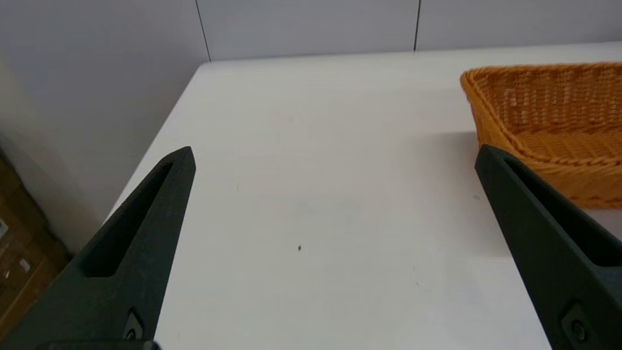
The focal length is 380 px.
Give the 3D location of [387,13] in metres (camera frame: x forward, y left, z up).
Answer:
(0.677, -0.138, 0.293)

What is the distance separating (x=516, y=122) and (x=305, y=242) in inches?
12.13

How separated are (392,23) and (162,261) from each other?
2.279ft

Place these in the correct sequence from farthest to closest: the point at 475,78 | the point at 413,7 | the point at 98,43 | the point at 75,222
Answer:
the point at 75,222
the point at 98,43
the point at 413,7
the point at 475,78

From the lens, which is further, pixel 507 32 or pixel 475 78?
pixel 507 32

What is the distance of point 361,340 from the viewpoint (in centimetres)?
29.6

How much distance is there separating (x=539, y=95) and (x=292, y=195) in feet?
1.06

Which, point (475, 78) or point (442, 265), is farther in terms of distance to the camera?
point (475, 78)

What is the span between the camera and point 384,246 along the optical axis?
36.7cm

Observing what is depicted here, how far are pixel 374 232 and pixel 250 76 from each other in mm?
414

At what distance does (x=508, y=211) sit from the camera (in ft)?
0.34

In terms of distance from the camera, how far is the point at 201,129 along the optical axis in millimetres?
547

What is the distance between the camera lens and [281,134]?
0.53 metres

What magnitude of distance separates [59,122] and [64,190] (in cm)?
27.4

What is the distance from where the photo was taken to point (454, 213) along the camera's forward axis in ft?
1.29

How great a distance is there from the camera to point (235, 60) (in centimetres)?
73.7

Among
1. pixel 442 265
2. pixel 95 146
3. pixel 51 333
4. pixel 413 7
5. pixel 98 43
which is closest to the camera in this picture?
pixel 51 333

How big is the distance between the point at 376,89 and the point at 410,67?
10.2cm

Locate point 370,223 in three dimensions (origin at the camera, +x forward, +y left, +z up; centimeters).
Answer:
(39.0, -6.2, -5.0)

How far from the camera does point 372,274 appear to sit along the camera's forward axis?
343 millimetres

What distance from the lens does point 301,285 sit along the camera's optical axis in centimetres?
33.8

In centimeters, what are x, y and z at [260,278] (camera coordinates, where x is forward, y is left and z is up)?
(34.6, 4.6, -9.5)

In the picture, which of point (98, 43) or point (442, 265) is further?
point (98, 43)
